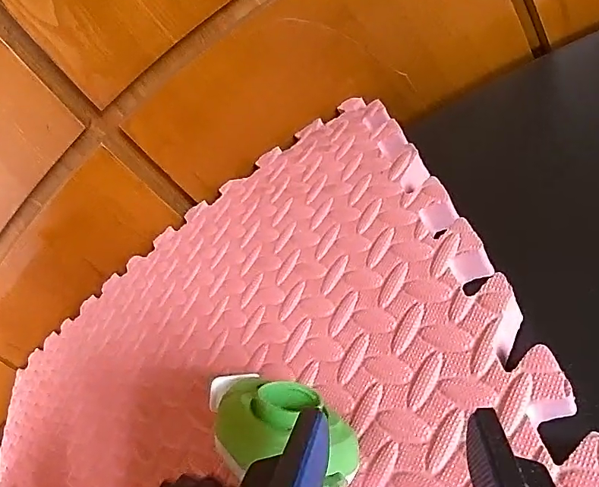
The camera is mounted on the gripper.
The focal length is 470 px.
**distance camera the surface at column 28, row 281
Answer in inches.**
19.8 inches, roughly.

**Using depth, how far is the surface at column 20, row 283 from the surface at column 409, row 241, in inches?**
It's about 18.8 inches.

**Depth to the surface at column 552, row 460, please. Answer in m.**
The camera is 0.141 meters from the surface at column 552, row 460.

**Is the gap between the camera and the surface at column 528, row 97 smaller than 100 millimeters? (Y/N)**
N

